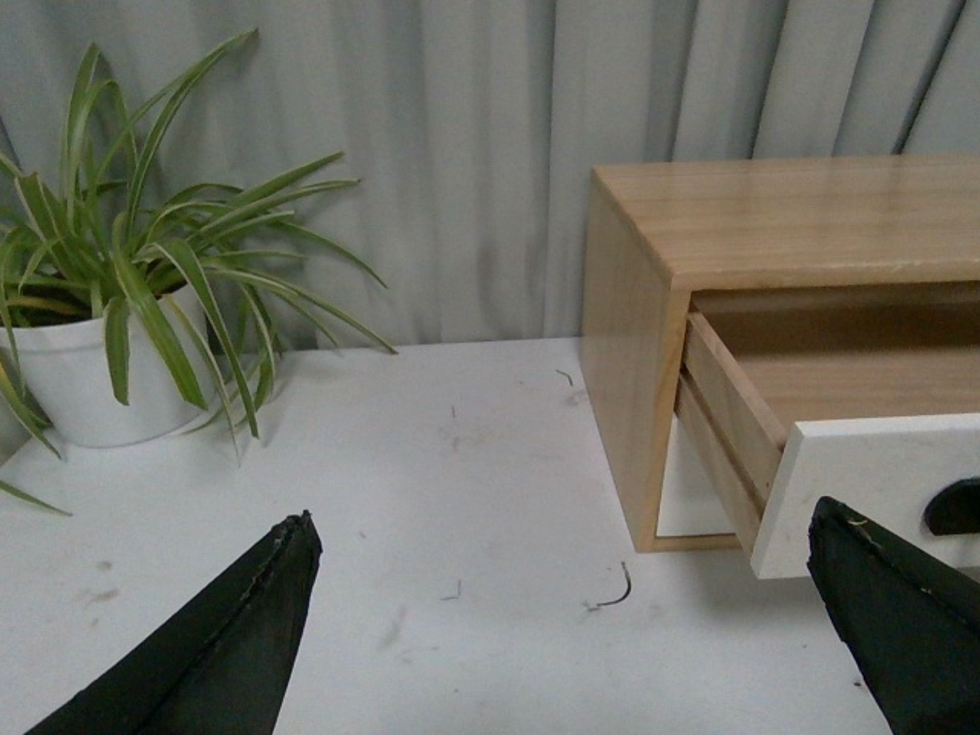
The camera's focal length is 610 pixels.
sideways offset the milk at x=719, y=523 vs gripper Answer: Not in frame.
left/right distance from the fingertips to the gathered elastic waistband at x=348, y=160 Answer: Can't see any gathered elastic waistband.
